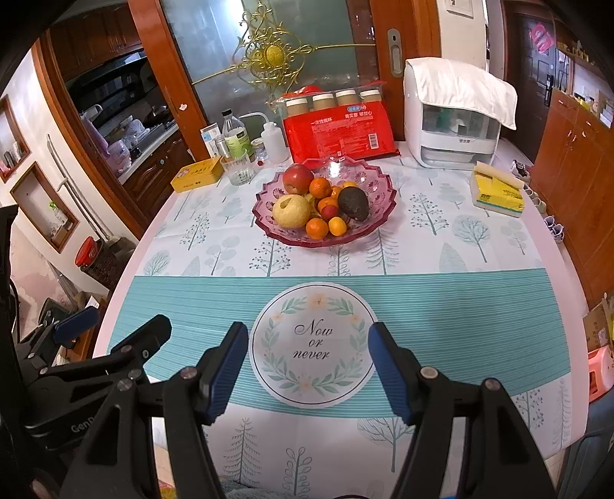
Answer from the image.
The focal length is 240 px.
Camera-wise, the spot at <423, 408> or the spot at <157, 229>, which is closer? -> The spot at <423, 408>.
how far away is the spot at <274, 428> from the camera in this shot
Give it in centimeters. -> I'd estimate 27.2 centimeters.
In this picture, how far from the camera is the spot at <131, 138> (centimeters)? -> Somewhere near 113.1 centimeters.
Does the spot at <232, 126> lie farther from the camera than the spot at <427, 293>? -> Yep
what depth is the spot at <195, 123> at
Give it in centimeters. -> Depth: 66.8 centimeters.
The spot at <232, 126> from the spot at <423, 408>, distance (centimeters)? -> I get 77.3 centimeters.
